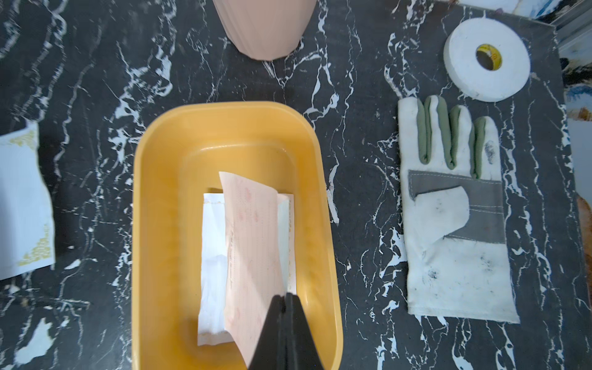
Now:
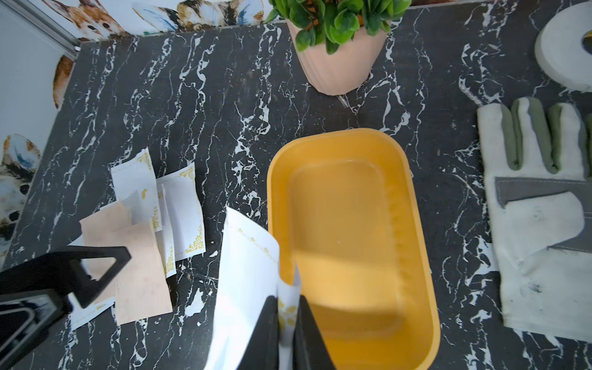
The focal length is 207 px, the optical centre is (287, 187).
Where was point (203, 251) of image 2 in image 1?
[51, 261]
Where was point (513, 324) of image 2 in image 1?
[415, 310]
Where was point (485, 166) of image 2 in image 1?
[401, 159]
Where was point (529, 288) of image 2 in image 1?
[428, 275]
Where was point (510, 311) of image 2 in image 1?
[414, 299]
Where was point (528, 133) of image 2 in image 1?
[435, 130]
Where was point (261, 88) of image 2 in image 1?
[160, 32]
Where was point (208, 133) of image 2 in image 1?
[69, 83]
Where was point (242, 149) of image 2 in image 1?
[128, 113]
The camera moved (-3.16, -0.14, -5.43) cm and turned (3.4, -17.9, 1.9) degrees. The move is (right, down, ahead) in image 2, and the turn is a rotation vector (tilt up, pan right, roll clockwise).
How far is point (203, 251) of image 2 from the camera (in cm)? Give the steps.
In image 1: (51, 261)
Lens distortion: small
With the camera's turn undone = (51, 261) rotated by (-3.4, 17.9, -1.9) degrees = (162, 261)
Parallax in x = 162 - 203 = -41 px
Pixels from centre = 162 - 287 = -125 px
Depth = (focal length * move right - pixels from centre * move ahead) / parallax = (207 * (-3.16) - (-125) * (-5.43)) / (-41) = (-654.12 - 678.75) / (-41) = -1332.87 / (-41) = 32.5 cm
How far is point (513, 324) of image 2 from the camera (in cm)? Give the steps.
In image 1: (415, 310)
Lens distortion: small, but non-square pixels can throw off triangulation
Estimated depth ≈ 22.7 cm
